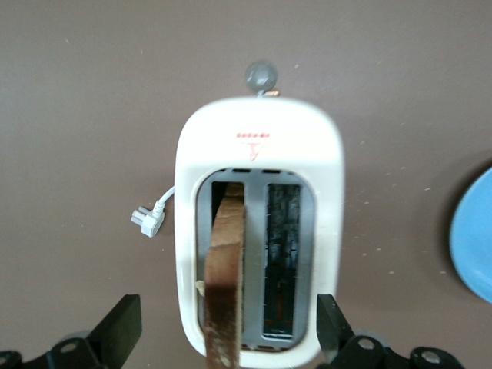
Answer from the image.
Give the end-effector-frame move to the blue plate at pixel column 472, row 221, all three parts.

274 millimetres right, then 7 millimetres up, then 186 millimetres forward.

